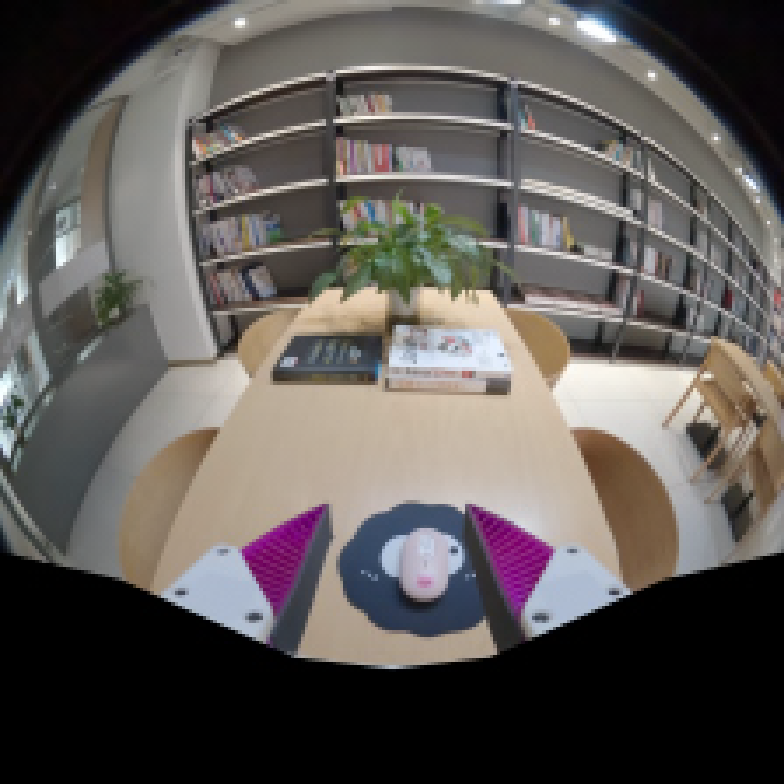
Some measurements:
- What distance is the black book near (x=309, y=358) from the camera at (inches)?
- 27.7 inches
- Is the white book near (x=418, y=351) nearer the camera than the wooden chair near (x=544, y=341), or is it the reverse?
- The white book
